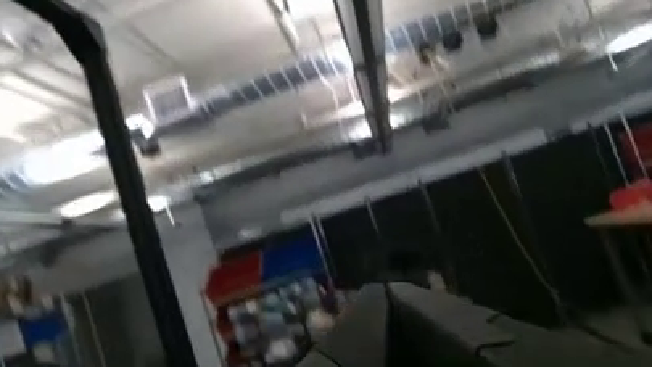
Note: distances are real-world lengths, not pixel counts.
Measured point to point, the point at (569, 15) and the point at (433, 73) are 1.2 m apart.
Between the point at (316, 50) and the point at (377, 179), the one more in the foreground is the point at (316, 50).
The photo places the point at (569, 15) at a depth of 4.6 m.
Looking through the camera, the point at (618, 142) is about 4.5 m away.
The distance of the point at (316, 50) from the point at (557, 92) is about 2.4 m.
